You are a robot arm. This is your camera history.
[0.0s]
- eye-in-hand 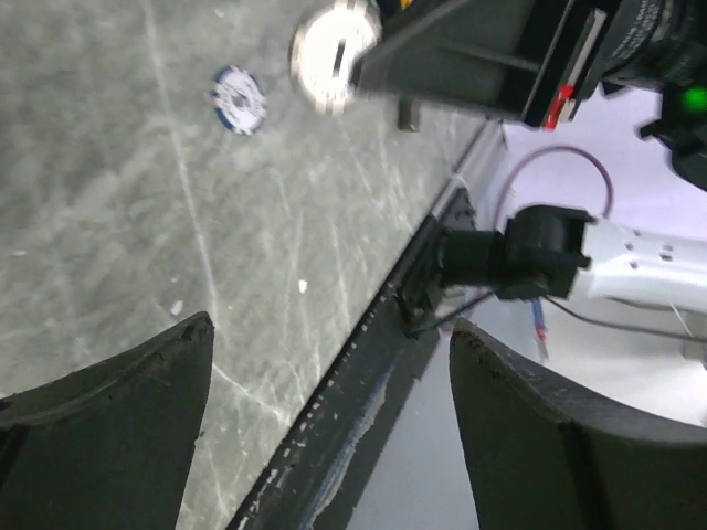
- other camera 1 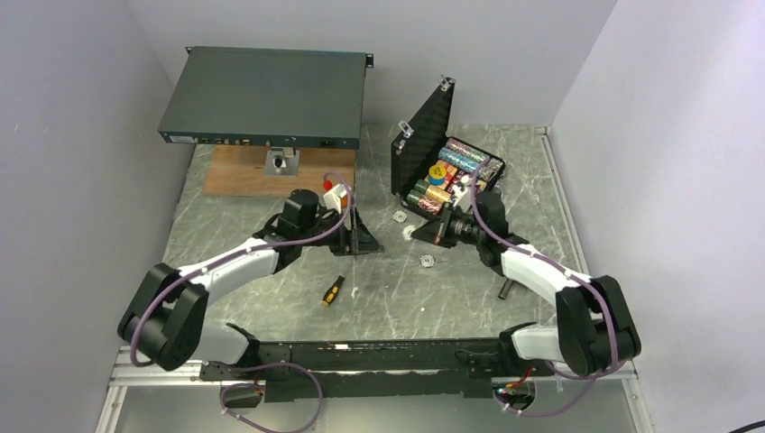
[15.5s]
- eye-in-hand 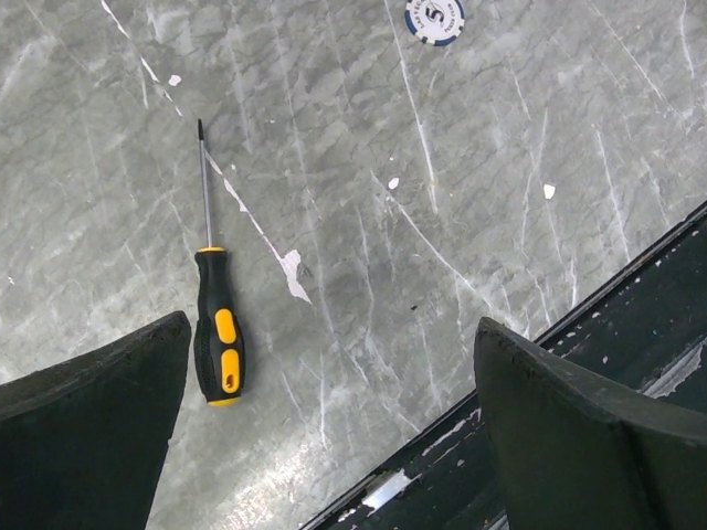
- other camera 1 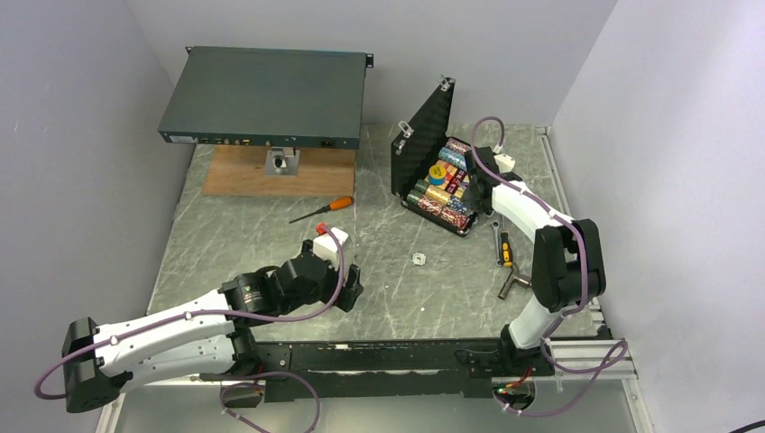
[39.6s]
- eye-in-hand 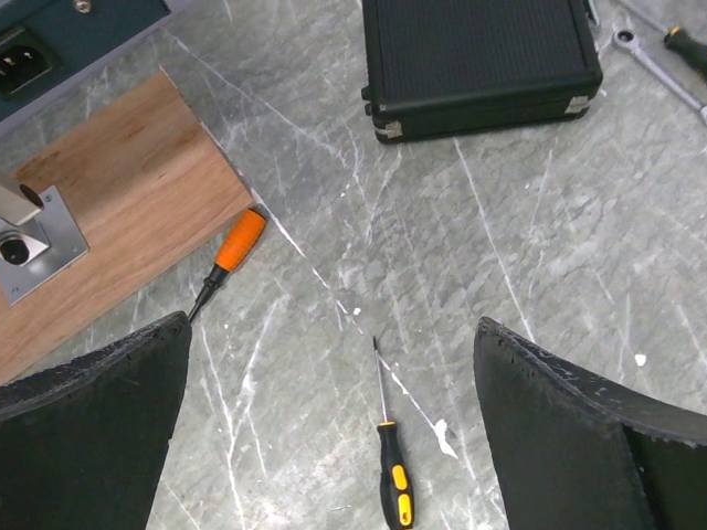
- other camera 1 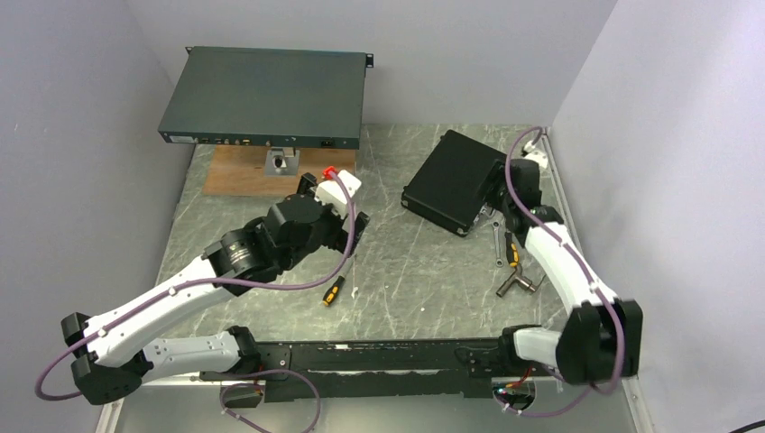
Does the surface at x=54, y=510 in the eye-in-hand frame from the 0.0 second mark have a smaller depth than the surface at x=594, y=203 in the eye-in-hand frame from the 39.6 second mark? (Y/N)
Y
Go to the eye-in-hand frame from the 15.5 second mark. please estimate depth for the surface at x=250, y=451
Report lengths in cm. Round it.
27 centimetres
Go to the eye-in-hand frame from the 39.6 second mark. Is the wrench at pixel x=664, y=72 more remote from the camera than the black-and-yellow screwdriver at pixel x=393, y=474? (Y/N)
Y
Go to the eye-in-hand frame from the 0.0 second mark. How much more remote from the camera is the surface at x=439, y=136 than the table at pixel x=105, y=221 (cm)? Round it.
31 centimetres
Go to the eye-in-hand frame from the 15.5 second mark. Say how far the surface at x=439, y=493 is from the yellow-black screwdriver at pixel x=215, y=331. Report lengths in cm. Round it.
16 centimetres
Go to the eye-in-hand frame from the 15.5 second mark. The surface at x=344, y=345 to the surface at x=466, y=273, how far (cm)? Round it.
9 centimetres
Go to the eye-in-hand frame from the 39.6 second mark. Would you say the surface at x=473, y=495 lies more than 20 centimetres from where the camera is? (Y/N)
Y
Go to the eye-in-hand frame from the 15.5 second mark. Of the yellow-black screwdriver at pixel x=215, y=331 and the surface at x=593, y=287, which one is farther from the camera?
The surface at x=593, y=287
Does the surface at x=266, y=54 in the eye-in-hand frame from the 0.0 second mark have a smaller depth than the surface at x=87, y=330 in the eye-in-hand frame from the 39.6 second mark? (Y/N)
Y
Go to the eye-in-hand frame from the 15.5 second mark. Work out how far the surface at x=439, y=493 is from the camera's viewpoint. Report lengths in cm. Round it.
28 centimetres
